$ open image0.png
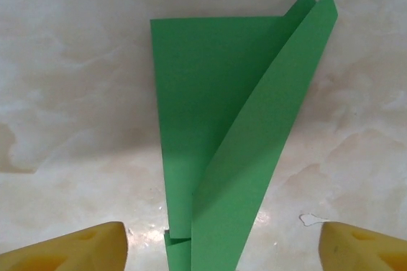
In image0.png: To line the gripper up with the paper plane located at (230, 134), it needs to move 0.003 m to the right.
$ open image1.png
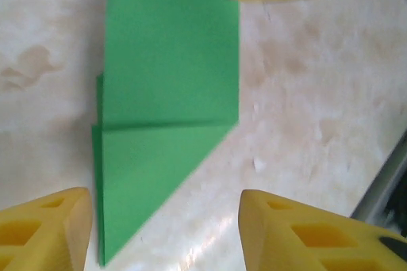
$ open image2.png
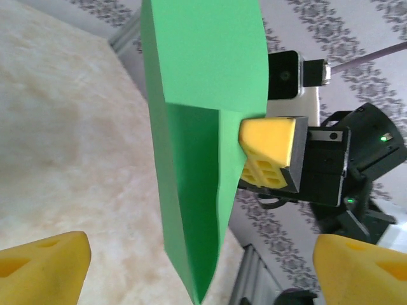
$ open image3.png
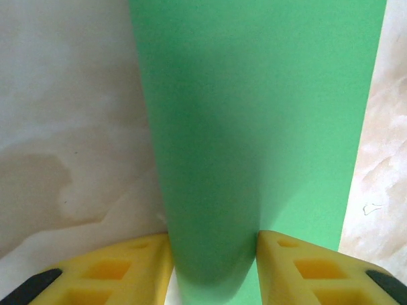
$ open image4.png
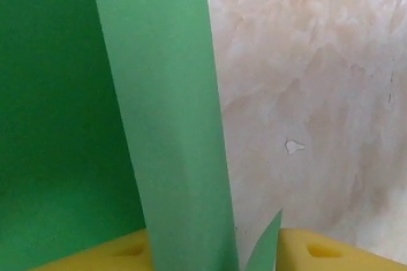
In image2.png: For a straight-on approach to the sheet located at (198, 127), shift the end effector 0.002 m to the left and 0.030 m up.
